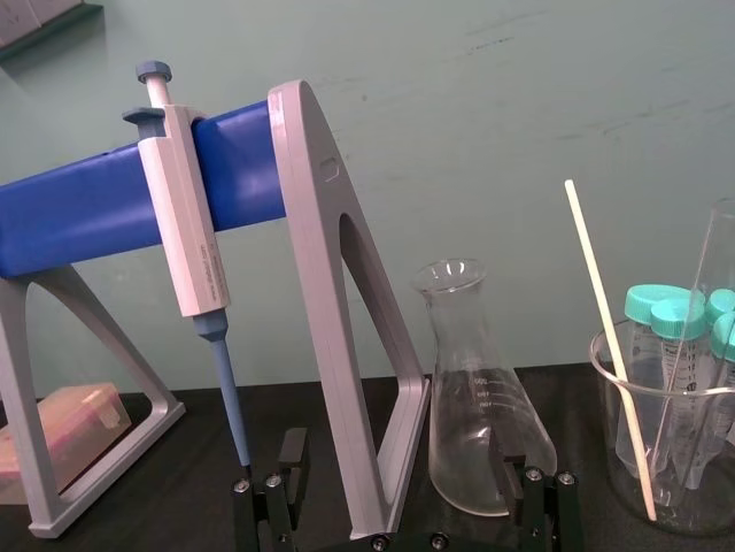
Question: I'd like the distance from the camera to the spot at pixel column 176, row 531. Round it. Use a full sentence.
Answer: Seen from the camera, the spot at pixel column 176, row 531 lies at a depth of 34 cm.

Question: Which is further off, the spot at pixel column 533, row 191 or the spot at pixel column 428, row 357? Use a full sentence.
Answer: When the spot at pixel column 533, row 191 and the spot at pixel column 428, row 357 are compared by camera distance, the farther is the spot at pixel column 428, row 357.

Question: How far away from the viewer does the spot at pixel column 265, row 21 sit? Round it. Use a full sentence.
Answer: The range from the camera to the spot at pixel column 265, row 21 is 60 cm.

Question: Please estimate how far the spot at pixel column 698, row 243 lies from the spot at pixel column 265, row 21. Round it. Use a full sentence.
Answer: The estimated distance from the spot at pixel column 265, row 21 to the spot at pixel column 698, row 243 is 62 cm.

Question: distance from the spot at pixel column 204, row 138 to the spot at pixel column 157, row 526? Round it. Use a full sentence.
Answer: The vector from the spot at pixel column 204, row 138 to the spot at pixel column 157, row 526 has a length of 29 cm.

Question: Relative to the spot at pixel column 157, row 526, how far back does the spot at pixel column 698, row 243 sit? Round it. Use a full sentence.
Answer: Compared with the spot at pixel column 157, row 526, the spot at pixel column 698, row 243 is farther from the lens by 19 cm.

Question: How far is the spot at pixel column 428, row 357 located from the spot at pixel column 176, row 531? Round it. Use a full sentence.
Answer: The 3D distance between the spot at pixel column 428, row 357 and the spot at pixel column 176, row 531 comes to 48 cm.

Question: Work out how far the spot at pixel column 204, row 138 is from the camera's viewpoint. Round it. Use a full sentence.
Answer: In this image, the depth of the spot at pixel column 204, row 138 is roughly 27 cm.

